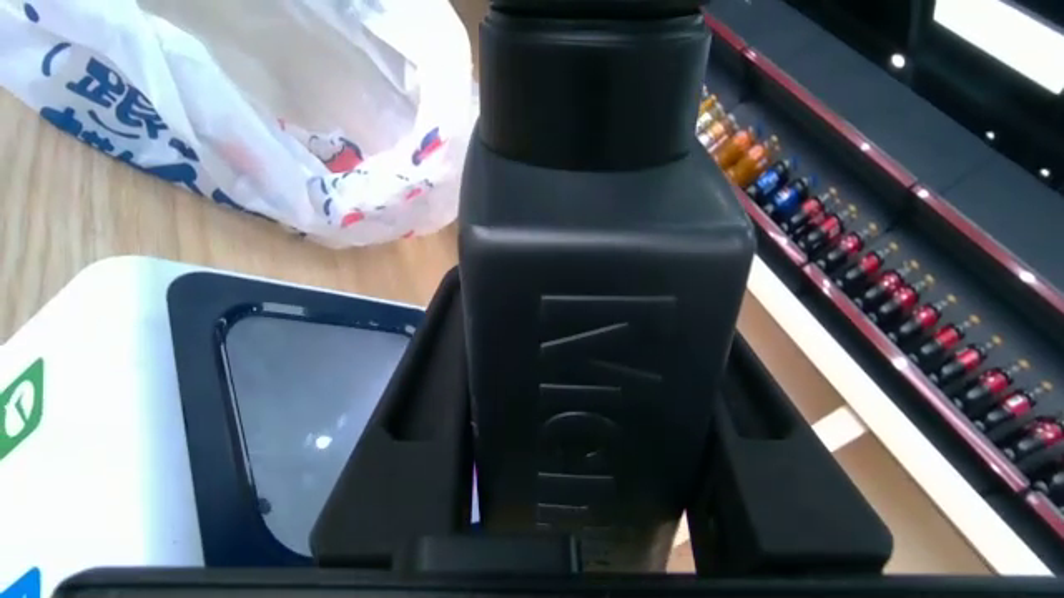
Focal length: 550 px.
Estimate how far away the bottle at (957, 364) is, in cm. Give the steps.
True span ~ 23.1 cm
Endpoints: (931, 380), (1000, 340)
Span in the image = sqrt((1000 - 931)**2 + (380 - 340)**2) = 80 px
Depth = focal length * true span / span in the image = 550 * 23.1 / 80 = 158.8 cm
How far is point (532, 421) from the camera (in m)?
0.08
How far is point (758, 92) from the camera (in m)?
2.16
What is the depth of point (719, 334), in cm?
7.0
